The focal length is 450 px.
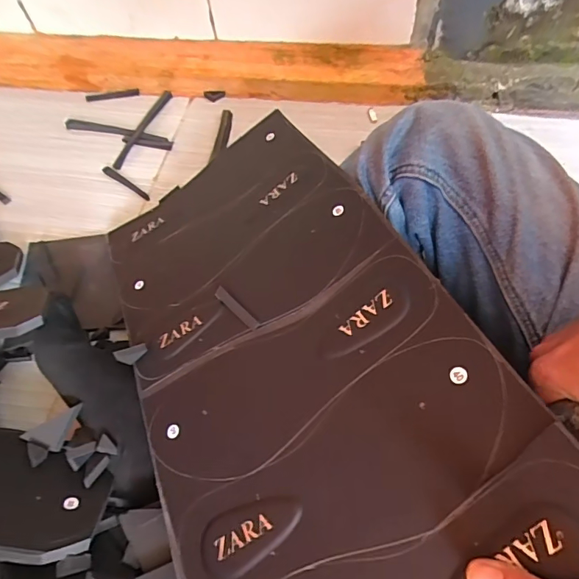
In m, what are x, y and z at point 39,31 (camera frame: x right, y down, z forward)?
(-0.410, -0.424, 0.749)

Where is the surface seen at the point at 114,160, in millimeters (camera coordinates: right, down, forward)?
(-255, -189, 661)

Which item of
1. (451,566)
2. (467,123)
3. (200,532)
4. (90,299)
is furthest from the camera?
(90,299)

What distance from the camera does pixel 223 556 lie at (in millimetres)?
305

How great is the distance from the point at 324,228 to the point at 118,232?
0.29m

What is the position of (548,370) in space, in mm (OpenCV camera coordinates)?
(164, 51, 280)

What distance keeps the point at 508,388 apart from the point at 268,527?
18.0 cm

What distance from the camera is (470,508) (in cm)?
24.5

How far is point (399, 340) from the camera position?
1.012 ft

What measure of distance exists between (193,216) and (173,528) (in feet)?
1.02

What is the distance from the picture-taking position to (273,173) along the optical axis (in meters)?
0.47

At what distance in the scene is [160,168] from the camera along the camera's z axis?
648 millimetres

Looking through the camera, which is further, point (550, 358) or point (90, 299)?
point (90, 299)

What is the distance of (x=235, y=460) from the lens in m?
0.33

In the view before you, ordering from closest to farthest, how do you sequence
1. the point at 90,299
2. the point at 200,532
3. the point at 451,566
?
the point at 451,566, the point at 200,532, the point at 90,299

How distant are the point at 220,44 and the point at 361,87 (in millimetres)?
230

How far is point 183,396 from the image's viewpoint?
1.236 feet

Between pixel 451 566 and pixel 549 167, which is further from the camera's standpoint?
pixel 549 167

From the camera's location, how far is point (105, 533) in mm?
375

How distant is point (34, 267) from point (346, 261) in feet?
1.34

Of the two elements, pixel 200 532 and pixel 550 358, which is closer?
pixel 550 358

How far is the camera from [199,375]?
37.8 centimetres

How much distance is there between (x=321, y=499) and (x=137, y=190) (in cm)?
49.2
